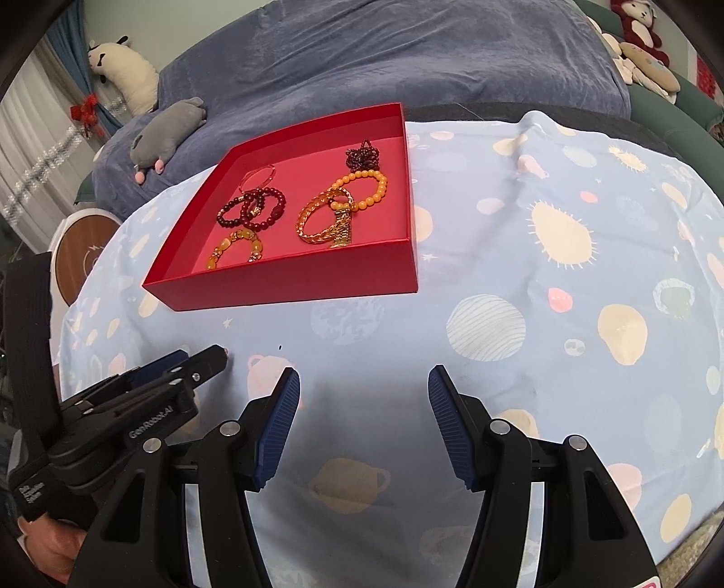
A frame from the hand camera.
Q: Could you estimate how far the spot at pixel <157, 236> is from the camera? Use a full sentence.
A: The image puts the spot at pixel <157, 236> at a depth of 35.5 cm.
Q: What's the camera depth reading for the spot at pixel <559, 353>? Use a full sentence.
A: Seen from the camera, the spot at pixel <559, 353> lies at a depth of 13.3 cm.
Q: So which is further, the spot at pixel <137, 409> or the spot at pixel <504, 207>? Use a full sentence.
A: Of the spot at pixel <137, 409> and the spot at pixel <504, 207>, the one farther from the camera is the spot at pixel <504, 207>.
Q: Say the depth of the spot at pixel <593, 334>. Use a full sentence.
A: The distance from the camera to the spot at pixel <593, 334> is 13.1 cm.
Q: Where along the depth axis is the spot at pixel <533, 489>, counting from the camera? Use a full sentence.
A: Measured from the camera, the spot at pixel <533, 489> is 10.1 cm away.
Q: What's the distance to the spot at pixel <239, 338> from the camera position? Use a full sentence.
A: From the lens, the spot at pixel <239, 338> is about 19.9 cm away.
